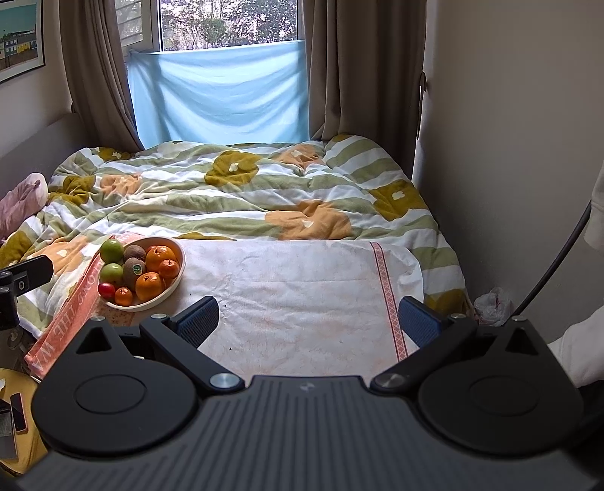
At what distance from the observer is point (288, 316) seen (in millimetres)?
456

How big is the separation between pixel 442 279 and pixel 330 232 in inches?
14.79

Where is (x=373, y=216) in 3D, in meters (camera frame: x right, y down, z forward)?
(0.241, -0.067, 0.973)

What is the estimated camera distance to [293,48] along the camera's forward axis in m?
1.252

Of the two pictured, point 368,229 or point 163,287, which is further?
point 368,229

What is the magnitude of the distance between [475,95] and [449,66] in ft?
0.710

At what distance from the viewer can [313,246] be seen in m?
0.607

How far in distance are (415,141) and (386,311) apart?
1097mm

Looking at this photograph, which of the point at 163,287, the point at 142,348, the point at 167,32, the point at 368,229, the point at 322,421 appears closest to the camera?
the point at 322,421

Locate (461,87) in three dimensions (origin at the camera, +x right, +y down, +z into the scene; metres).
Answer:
(0.594, -0.566, 0.843)

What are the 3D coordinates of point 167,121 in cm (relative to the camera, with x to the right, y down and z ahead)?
(-86.6, -71.9, 151.1)

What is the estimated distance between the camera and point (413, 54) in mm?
1023

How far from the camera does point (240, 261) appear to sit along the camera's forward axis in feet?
1.840

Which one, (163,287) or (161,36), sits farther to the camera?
(161,36)

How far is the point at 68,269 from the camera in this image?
74.7 centimetres

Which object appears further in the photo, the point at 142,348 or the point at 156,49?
the point at 156,49

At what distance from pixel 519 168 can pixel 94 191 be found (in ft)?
5.638

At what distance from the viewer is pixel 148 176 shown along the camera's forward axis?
1196 millimetres

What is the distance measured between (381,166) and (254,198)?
55.0 centimetres

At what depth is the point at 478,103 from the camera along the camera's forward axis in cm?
76.7

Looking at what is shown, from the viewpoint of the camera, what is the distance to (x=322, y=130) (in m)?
1.343

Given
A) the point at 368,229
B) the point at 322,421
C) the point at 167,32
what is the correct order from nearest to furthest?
the point at 322,421 → the point at 368,229 → the point at 167,32

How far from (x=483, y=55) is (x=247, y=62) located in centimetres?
117.9
